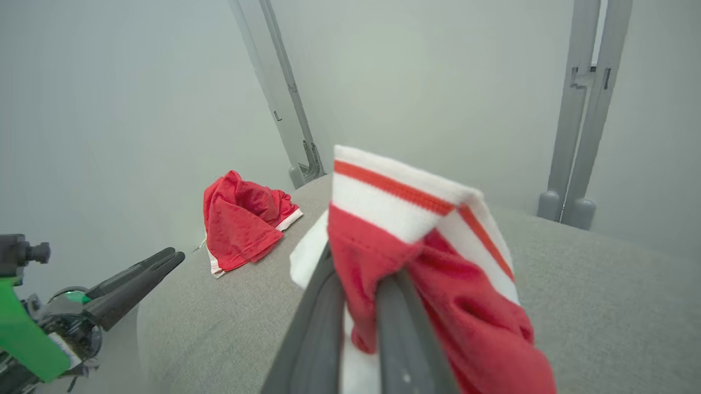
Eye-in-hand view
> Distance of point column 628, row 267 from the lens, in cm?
Around 28.9 centimetres.
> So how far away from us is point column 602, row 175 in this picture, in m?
Maybe 0.506 metres.
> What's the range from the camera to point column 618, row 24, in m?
The depth is 0.396 metres.
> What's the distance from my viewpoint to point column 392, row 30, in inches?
Roughly 26.8 inches from the viewpoint.
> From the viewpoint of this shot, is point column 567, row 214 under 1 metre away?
yes
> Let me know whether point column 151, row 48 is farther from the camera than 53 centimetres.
yes
